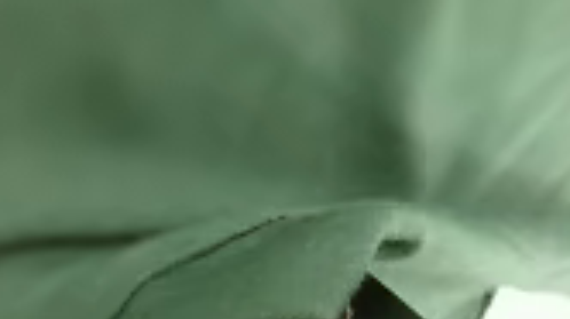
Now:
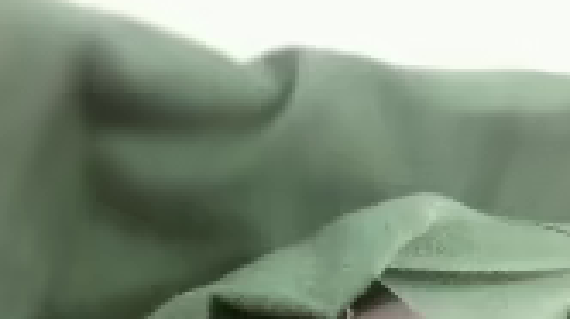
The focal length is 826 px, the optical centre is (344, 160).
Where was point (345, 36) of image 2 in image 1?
out of view
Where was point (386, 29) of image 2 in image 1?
out of view
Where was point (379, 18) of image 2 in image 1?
out of view
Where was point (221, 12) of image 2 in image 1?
out of view
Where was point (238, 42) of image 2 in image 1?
out of view
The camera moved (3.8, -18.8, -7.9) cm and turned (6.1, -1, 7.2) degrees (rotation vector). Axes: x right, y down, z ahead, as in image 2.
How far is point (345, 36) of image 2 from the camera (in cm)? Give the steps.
In image 1: out of view, so can't triangulate
Estimated depth: about 23.0 cm
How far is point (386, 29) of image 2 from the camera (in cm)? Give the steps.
In image 1: out of view, so can't triangulate
Estimated depth: about 23.9 cm
